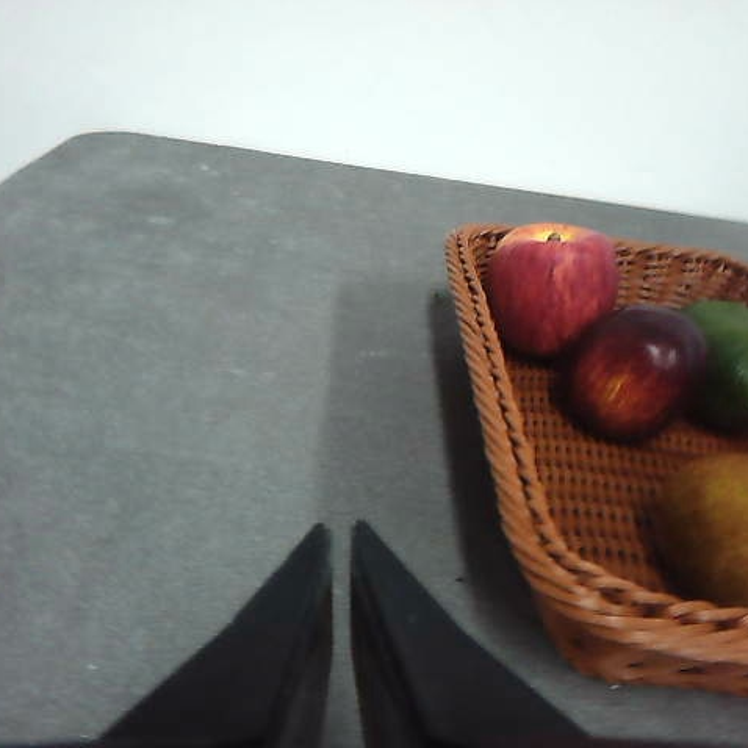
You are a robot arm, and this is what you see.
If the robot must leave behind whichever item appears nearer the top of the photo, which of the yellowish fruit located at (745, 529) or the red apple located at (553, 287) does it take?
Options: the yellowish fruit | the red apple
the yellowish fruit
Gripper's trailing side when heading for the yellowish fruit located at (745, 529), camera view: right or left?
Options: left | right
left
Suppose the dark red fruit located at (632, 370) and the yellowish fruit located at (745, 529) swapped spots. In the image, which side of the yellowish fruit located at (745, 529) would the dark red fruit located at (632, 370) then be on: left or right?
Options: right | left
right
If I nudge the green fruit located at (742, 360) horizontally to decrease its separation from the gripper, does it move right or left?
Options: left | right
left
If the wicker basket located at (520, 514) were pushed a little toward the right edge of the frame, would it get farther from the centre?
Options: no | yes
yes
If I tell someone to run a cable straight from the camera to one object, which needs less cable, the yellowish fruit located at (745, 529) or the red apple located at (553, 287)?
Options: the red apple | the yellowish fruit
the yellowish fruit
